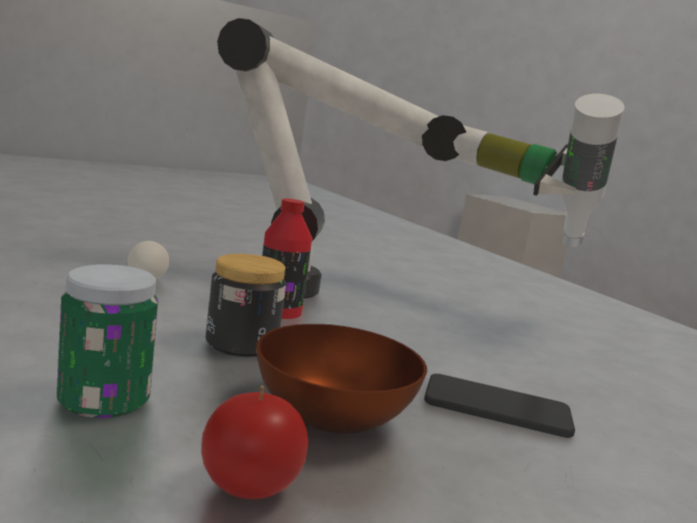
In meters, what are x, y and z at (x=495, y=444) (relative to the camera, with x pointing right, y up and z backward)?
(0.136, -0.170, -0.596)

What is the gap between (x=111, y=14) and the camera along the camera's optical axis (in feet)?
6.364

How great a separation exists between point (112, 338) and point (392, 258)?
84.0cm

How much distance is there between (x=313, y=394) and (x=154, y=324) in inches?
5.97

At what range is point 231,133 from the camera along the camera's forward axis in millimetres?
2234

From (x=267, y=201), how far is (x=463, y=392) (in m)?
1.182

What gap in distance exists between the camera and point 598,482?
55.8cm

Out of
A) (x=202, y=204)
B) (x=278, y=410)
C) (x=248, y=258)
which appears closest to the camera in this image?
(x=278, y=410)

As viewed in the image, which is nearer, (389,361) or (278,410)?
(278,410)

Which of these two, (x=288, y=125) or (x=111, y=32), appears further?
(x=111, y=32)

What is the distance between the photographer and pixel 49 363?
24.43 inches

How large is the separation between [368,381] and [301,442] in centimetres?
20.4

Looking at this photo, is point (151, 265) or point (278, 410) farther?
point (151, 265)

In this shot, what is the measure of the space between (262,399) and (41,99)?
1.777 metres

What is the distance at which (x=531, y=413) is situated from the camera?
65.5 cm

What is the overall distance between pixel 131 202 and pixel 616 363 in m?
1.080

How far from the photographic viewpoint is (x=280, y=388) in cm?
53.9

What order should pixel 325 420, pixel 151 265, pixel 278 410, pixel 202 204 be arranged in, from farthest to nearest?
pixel 202 204, pixel 151 265, pixel 325 420, pixel 278 410

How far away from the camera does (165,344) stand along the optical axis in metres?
0.707

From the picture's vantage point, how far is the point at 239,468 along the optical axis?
0.429 metres

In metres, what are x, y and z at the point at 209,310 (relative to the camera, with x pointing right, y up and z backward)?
(-0.154, -0.055, -0.713)

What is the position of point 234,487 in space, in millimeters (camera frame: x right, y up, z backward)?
(-77, -154, -436)

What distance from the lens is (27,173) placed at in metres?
1.643
